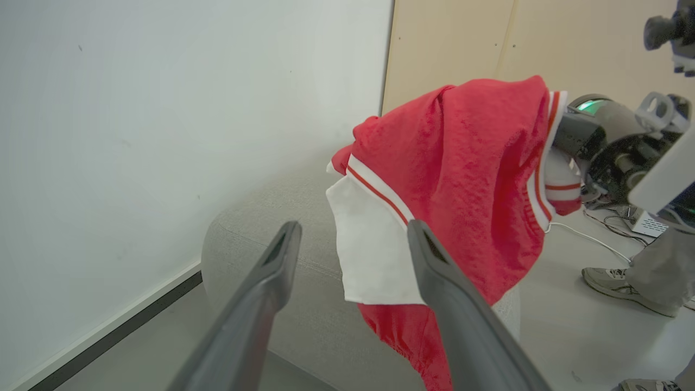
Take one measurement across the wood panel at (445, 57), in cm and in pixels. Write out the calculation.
Physical span ≈ 53.1 cm
Edges: (388, 57), (500, 57)
Span in pixels = 500 − 388 = 112 px
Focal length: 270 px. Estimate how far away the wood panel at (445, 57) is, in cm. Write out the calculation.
Distance from the camera = focal length × physical span / span in pixels = 270 × 53.1 / 112 = 128.0 cm
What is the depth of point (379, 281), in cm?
23.9
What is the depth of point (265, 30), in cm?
73.1
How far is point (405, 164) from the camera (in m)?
0.197
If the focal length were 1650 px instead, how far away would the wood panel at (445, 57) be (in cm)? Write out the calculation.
Distance from the camera = focal length × physical span / span in pixels = 1650 × 53.1 / 112 = 782.3 cm
